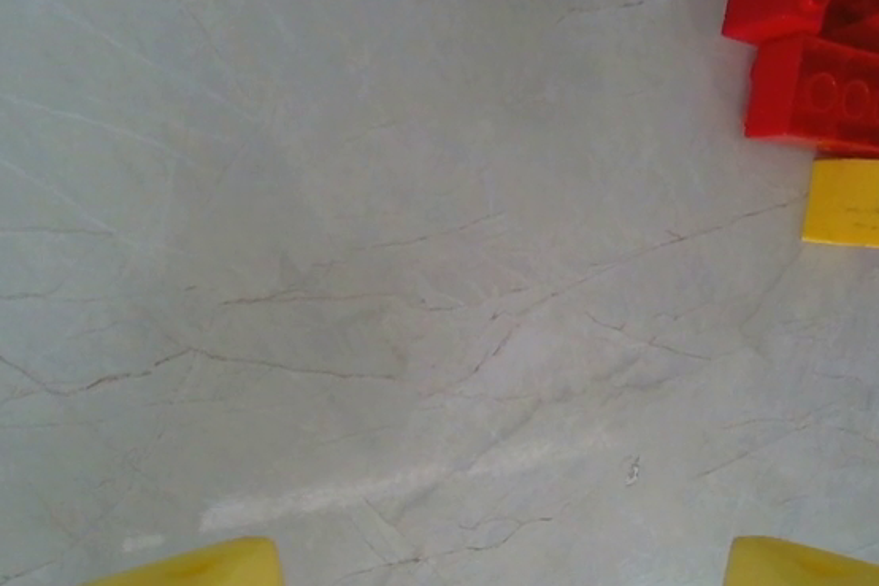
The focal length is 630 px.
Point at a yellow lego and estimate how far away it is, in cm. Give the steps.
Location: (865, 204)
Endpoints: (870, 247), (877, 161)
Size in the image = sqrt((877 - 870)**2 + (247 - 161)**2) = 86 px
Real size ~ 3.1 cm
Depth = focal length * real size / size in the image = 630 * 3.1 / 86 = 22.7 cm
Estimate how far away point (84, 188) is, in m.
0.157
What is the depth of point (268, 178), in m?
0.173
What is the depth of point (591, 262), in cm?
21.6
